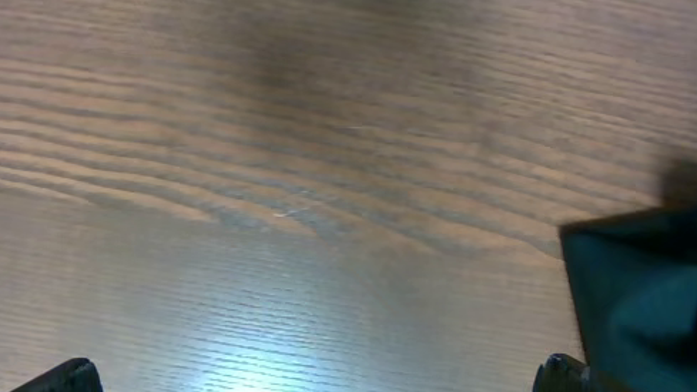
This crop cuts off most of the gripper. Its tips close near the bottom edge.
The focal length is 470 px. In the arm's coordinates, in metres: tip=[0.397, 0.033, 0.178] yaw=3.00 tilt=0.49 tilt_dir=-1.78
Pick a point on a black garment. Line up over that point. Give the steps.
Black garment: pixel (673, 297)
Going straight down, the gripper lands at: (307, 283)
Gap right in the image: about 0.197 m
Gap up in the image: about -0.001 m
Image right, in the arm's axes = (cos(yaw), sin(yaw)) = (cos(3.00), sin(3.00)) = (-0.990, 0.141)
Image up, in the arm's axes = (-sin(yaw), cos(yaw)) = (-0.141, -0.990)
Move = gap right * image right + gap up * image up = 0.197 * (-0.990, 0.141) + (-0.001) * (-0.141, -0.990) = (-0.195, 0.029) m
Goal = tip + move = (0.397, 0.033) + (-0.195, 0.029) = (0.202, 0.062) m
Distance to move = sqrt((-0.195)^2 + 0.029^2) = 0.197 m
Already lined up (within 0.02 m)? 0.197 >= 0.02, so no
